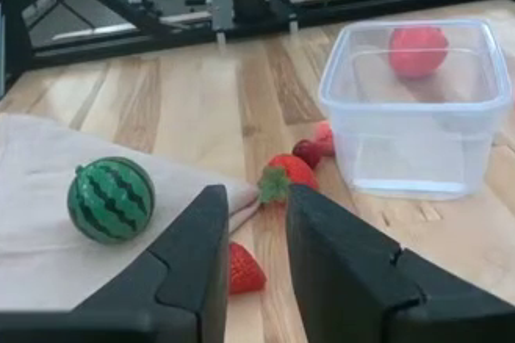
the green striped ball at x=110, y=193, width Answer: 2.4 inches
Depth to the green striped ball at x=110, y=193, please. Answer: 13.8 inches
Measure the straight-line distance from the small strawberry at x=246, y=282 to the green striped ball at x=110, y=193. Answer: 4.3 inches
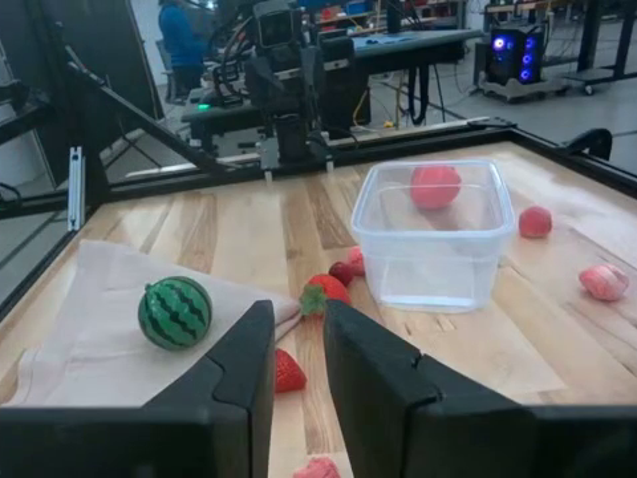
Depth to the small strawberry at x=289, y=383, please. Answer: 12.3 inches
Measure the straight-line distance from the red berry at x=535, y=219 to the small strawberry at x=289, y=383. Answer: 12.8 inches
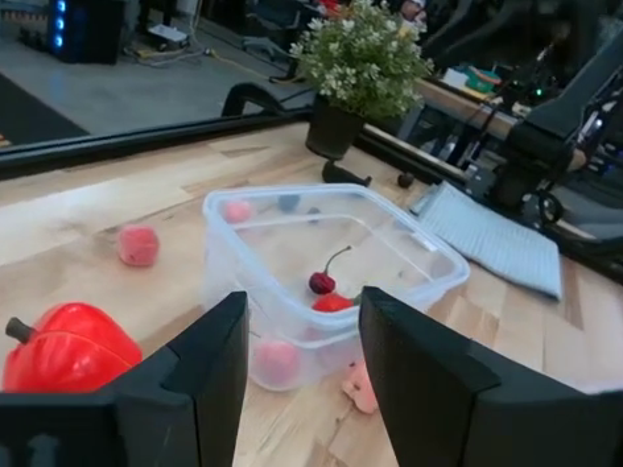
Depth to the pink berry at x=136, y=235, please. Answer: 12.3 inches
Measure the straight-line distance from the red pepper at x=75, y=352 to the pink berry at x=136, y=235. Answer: 5.3 inches
